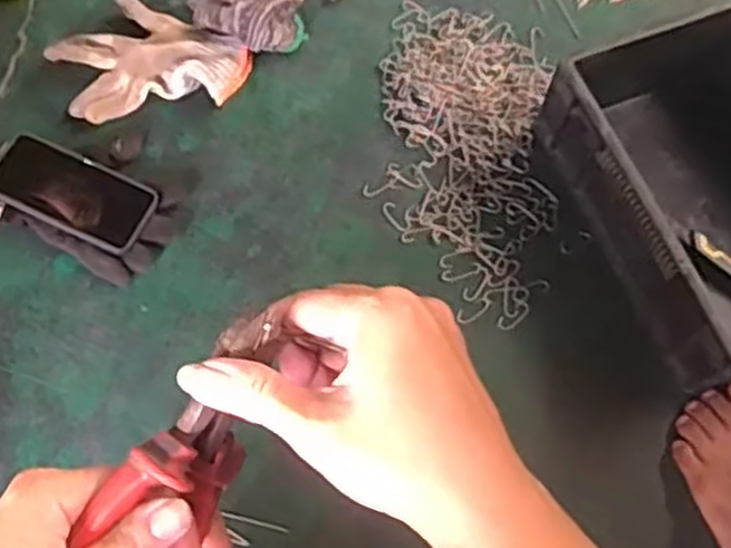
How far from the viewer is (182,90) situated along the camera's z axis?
3.045ft

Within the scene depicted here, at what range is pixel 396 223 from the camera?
0.888 metres

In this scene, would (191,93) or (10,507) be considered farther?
(191,93)

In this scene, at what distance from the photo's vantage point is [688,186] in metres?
0.927

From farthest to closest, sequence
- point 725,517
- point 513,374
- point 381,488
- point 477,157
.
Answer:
1. point 477,157
2. point 513,374
3. point 725,517
4. point 381,488

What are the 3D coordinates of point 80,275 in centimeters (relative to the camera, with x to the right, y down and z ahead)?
(-29.6, 0.1, 83.2)

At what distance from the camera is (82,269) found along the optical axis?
0.833m

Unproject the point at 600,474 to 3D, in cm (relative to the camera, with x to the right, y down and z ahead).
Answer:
(21.9, 19.0, 78.8)

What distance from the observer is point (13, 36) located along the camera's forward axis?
3.155ft

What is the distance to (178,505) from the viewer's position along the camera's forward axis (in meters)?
0.300

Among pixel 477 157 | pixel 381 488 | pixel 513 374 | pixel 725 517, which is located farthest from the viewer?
pixel 477 157

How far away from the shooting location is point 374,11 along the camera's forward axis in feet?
3.260

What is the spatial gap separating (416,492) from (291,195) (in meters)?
0.647

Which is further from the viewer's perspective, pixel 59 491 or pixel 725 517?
pixel 725 517

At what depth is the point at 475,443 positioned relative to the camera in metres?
0.276

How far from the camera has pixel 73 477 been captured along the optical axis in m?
0.302

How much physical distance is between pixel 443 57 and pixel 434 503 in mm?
747

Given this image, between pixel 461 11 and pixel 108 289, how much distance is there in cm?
51.9

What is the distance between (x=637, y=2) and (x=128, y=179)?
620 mm

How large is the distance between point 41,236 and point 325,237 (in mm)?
298

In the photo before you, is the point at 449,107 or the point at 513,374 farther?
the point at 449,107

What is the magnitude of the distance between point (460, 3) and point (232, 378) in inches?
31.94

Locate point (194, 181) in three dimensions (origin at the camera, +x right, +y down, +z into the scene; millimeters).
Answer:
(-187, -101, 894)
